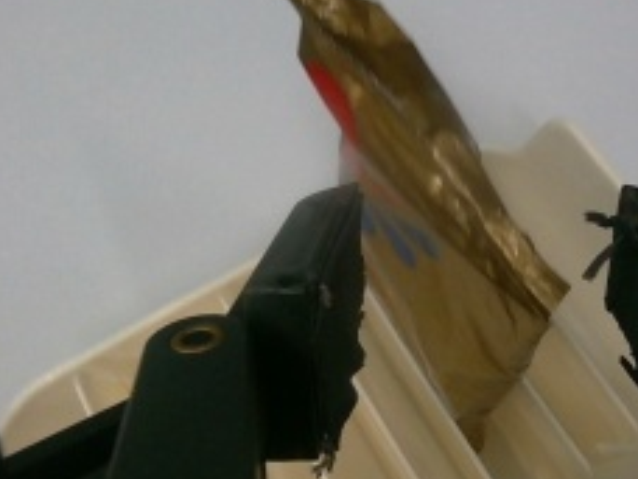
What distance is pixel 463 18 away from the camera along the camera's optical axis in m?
0.341

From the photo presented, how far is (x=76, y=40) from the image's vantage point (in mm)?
344

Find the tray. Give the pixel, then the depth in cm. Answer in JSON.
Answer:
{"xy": [535, 446], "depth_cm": 23.4}

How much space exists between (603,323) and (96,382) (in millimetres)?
190

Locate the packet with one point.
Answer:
(437, 236)

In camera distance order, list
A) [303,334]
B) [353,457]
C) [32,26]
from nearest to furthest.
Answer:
[303,334] < [353,457] < [32,26]

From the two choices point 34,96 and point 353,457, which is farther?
point 34,96

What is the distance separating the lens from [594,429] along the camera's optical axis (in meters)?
0.219

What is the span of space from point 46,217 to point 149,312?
70 millimetres

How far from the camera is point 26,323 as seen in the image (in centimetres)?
29.5

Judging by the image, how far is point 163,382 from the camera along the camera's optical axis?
2.62 inches

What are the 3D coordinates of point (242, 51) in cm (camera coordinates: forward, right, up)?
(33.8, -4.0, 10.2)

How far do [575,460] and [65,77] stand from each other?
30.4 centimetres

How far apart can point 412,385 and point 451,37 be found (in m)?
0.209

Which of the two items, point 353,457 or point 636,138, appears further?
point 636,138

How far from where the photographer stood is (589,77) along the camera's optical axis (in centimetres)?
32.5

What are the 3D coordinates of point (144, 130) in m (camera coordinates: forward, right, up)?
(0.324, -0.086, 0.056)

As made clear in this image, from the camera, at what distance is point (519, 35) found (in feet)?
1.102

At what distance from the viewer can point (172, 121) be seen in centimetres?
32.5
